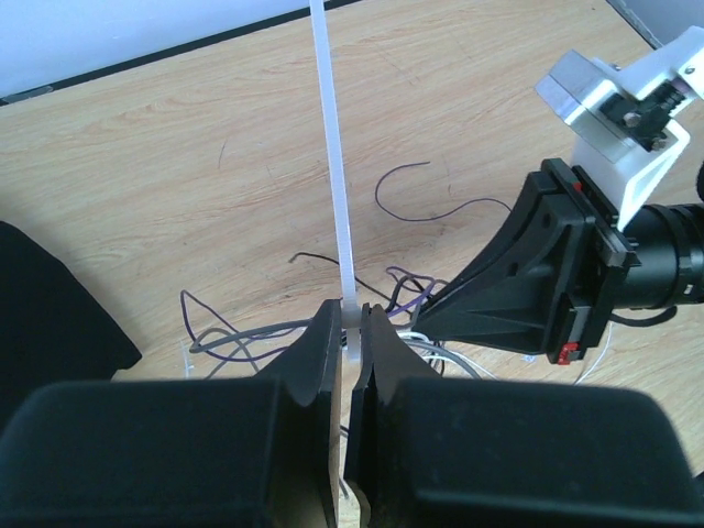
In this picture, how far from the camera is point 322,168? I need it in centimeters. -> 51.1 cm
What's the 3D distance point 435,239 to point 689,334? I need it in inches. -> 11.6 in
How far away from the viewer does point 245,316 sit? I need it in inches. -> 17.3 in
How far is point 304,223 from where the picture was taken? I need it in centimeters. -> 48.3 cm
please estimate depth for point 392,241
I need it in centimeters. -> 48.3 cm
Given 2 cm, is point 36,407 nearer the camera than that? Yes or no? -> No
